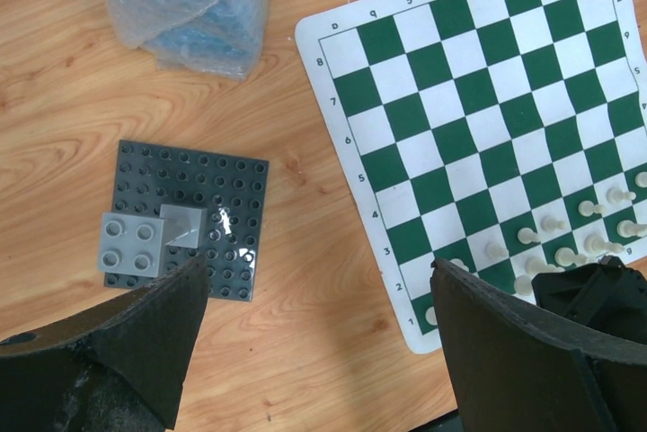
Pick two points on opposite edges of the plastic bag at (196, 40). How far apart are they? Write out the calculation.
Physical span ~ 10.9 cm
Opposite edges: (120, 40), (262, 40)
Span in the image = 262 - 120 = 142 px
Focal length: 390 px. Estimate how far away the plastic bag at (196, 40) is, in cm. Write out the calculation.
Distance = focal length * physical span / span in the image = 390 * 10.9 / 142 = 29.9 cm
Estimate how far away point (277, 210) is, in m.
0.357
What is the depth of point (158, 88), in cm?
33.6
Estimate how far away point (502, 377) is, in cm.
9.1
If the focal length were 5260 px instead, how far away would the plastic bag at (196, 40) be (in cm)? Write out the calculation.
Distance = focal length * physical span / span in the image = 5260 * 10.9 / 142 = 403.8 cm
